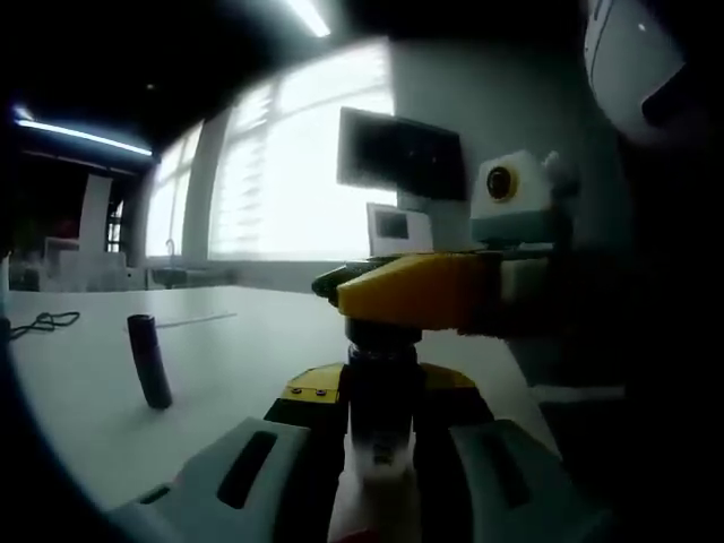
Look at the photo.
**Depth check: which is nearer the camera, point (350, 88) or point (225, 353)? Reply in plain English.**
Point (225, 353), I think.

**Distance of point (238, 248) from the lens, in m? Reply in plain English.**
Approximately 1.68 m.

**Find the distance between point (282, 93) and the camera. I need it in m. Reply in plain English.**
About 1.54 m.

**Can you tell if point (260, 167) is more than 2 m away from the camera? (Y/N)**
N.

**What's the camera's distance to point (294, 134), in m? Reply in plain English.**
1.47 m, roughly.

